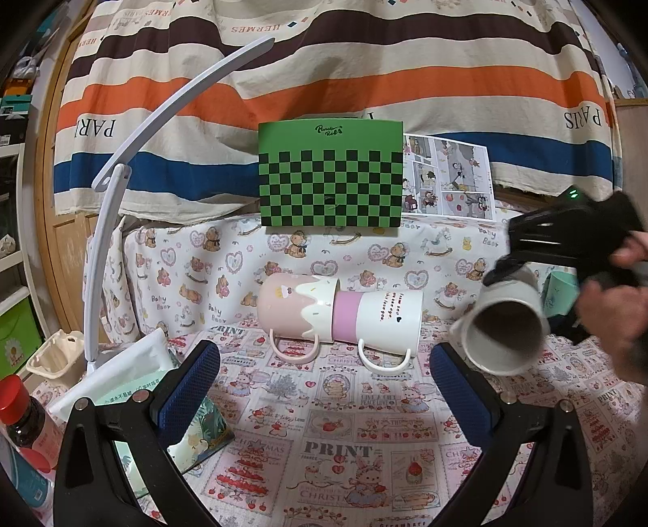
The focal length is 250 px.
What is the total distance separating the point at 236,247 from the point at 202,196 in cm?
10.7

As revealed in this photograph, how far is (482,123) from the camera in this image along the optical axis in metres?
0.344

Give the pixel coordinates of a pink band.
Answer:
(347, 317)

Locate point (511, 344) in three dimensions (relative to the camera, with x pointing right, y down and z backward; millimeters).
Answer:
(199, 78, -199)

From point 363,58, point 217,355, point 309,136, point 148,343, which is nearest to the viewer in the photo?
point 217,355

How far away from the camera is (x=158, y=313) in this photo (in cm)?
35.7

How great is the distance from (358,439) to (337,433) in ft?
0.059

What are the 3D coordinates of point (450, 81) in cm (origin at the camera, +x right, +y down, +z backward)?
(23.4, -34.7, -31.3)

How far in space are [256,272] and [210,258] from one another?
0.079 m

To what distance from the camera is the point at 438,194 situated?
0.378 m

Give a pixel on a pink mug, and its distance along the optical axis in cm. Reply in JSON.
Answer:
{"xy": [297, 310], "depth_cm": 26.9}

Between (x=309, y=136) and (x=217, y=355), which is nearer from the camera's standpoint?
(x=217, y=355)

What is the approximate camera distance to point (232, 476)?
0.413 ft

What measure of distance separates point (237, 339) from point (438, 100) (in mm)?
512

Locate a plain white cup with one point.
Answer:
[504,328]

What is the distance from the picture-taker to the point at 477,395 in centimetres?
6.3

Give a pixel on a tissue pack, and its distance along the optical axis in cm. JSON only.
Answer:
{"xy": [120, 377], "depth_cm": 12.9}

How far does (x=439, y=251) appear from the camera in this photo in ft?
1.018

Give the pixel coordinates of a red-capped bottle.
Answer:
[23, 410]

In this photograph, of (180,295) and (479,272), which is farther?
(180,295)

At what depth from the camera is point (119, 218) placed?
323 mm

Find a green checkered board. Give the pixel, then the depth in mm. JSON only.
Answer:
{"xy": [329, 175], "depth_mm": 269}

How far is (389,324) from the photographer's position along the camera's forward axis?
0.812ft
